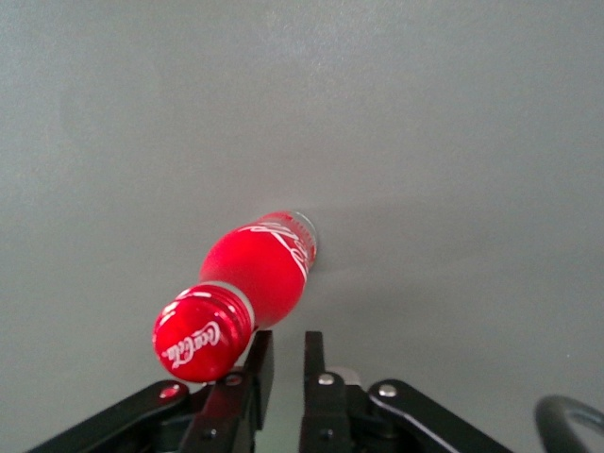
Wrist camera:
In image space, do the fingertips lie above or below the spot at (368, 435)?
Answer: above
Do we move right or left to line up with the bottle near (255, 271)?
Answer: left
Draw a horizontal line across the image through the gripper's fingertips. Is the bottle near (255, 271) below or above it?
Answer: above
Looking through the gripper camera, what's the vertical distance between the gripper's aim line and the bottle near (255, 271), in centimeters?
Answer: 3.6 centimetres up
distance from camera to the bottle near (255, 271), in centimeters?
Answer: 14.8 centimetres
